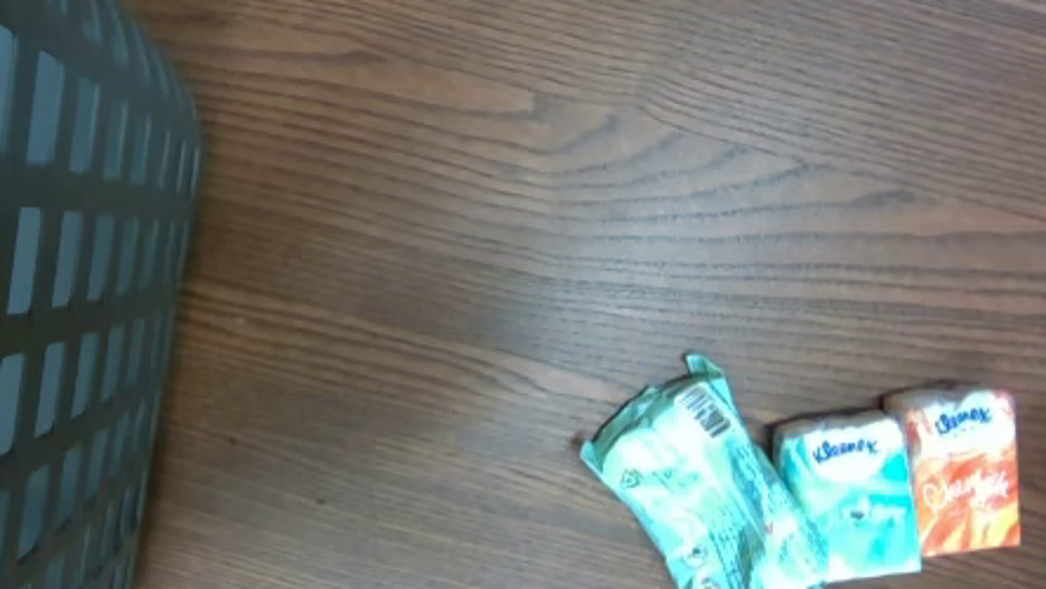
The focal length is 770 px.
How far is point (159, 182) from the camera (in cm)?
28.5
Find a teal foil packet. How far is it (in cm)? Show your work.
Location: (674, 458)
Opposite edges: (654, 540), (766, 462)
Apparent span = sqrt((766 - 654)^2 + (540 - 462)^2) = 136 px
Physical span: about 6.4 cm
Depth = focal length * physical span / apparent span = 770 * 6.4 / 136 = 36.2 cm
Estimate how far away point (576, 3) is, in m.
0.352
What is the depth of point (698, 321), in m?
0.372
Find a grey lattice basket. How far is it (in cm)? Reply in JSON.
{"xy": [24, 154], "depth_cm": 17.2}
